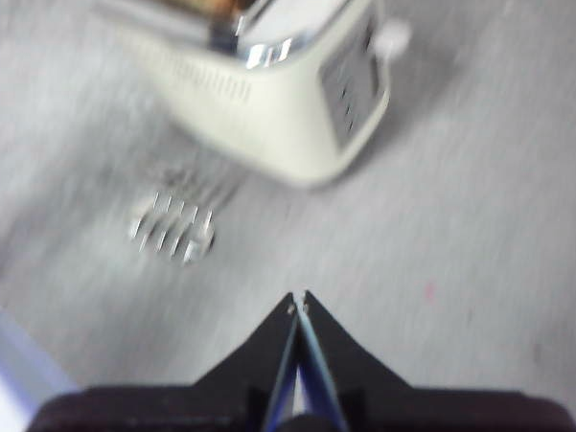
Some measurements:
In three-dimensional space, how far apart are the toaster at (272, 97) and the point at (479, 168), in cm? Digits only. 21.7
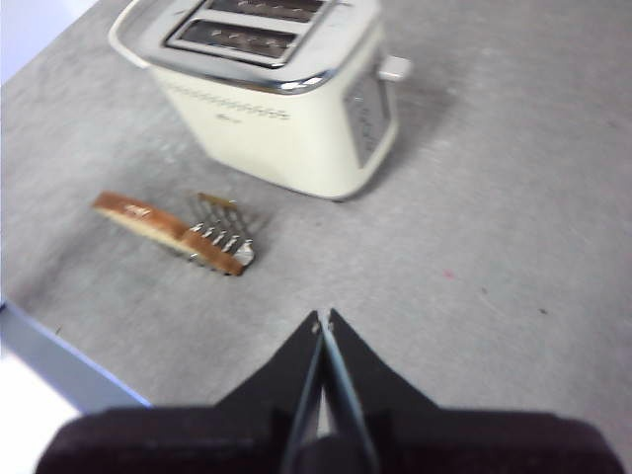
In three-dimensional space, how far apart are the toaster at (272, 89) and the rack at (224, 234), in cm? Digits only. 20.9
